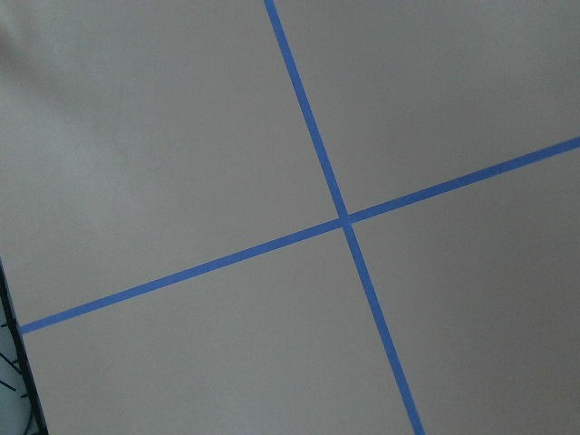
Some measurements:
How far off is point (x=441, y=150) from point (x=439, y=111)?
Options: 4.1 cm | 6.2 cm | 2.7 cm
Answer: 4.1 cm
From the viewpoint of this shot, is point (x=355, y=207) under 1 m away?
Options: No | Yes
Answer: Yes
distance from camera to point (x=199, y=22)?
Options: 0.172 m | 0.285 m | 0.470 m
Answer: 0.470 m
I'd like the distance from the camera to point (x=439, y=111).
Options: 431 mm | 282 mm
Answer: 431 mm
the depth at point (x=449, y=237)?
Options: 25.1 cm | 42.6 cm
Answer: 42.6 cm
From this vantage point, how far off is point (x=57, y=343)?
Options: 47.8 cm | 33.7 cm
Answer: 47.8 cm
